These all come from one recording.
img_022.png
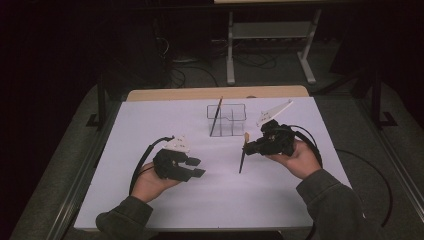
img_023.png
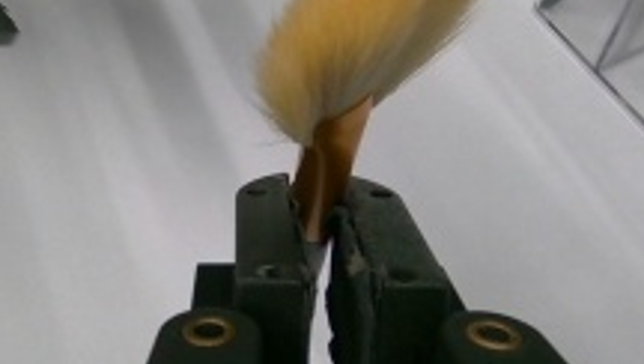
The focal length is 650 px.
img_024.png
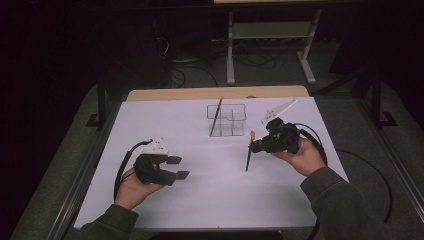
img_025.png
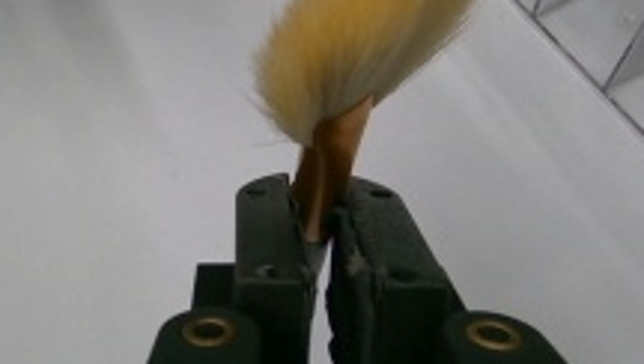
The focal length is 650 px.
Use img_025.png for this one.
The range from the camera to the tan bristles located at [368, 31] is nine centimetres.
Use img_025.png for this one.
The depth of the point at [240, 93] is twenty-six centimetres.
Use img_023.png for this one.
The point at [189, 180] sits twenty-six centimetres from the camera.
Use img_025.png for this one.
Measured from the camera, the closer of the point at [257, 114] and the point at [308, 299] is the point at [308, 299].
